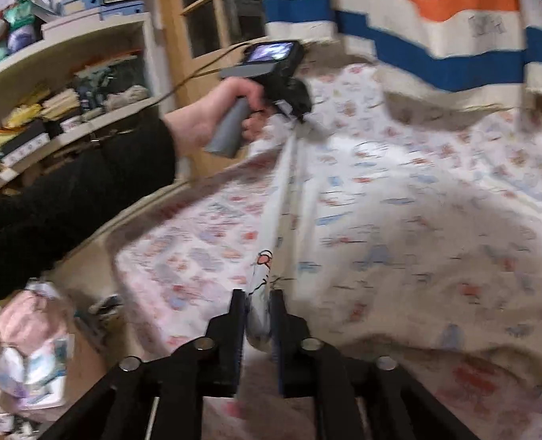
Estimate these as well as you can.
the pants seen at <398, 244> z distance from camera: 18.9 centimeters
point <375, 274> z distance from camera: 16.5 centimeters
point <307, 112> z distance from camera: 34.5 centimeters
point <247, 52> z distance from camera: 33.1 centimeters
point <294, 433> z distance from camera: 9.5 centimeters
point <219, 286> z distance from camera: 19.5 centimeters
